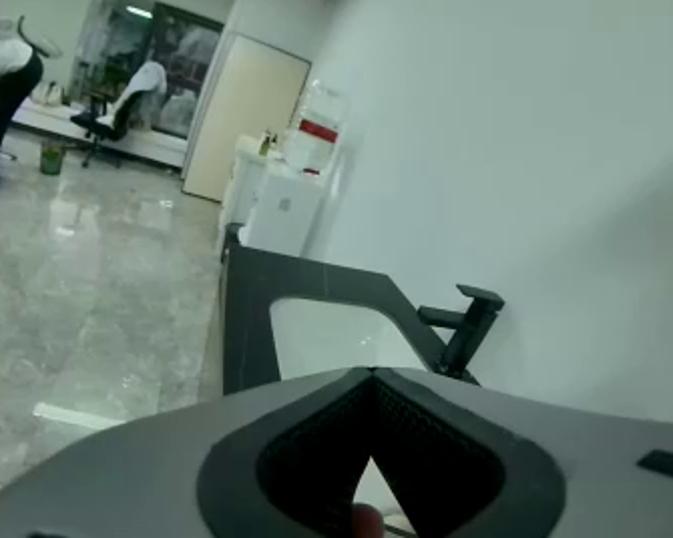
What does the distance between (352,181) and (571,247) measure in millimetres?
964

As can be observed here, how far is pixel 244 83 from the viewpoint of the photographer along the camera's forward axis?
2.630 meters

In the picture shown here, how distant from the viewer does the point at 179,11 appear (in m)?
2.456

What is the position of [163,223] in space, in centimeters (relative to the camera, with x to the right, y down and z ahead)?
(-133.1, -31.4, 217.3)

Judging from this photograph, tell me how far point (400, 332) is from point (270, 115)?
2888 millimetres

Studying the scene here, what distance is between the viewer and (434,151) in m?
0.782

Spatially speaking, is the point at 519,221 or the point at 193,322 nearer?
the point at 519,221

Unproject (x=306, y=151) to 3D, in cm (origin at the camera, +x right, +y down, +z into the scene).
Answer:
(-14.0, -51.5, 126.8)

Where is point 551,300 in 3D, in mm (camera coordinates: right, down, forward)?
(360, 63, 443)

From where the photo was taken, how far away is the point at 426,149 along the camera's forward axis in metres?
0.814

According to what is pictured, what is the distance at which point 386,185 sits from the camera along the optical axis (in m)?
1.000

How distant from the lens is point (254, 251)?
72.4 centimetres

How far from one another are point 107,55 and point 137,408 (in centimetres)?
367.4

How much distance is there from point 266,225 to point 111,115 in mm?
2586

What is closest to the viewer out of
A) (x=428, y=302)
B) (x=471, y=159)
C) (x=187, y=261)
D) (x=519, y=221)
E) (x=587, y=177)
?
(x=587, y=177)

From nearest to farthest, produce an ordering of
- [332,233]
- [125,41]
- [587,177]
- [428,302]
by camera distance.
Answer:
[587,177], [428,302], [332,233], [125,41]

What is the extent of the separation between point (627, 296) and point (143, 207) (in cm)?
281.2

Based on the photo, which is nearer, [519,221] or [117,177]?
[519,221]

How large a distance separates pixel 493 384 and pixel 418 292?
30.7cm

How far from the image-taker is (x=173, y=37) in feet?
8.504

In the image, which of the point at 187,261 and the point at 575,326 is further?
the point at 187,261

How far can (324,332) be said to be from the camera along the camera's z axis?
0.653m

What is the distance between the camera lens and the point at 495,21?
58.8 centimetres
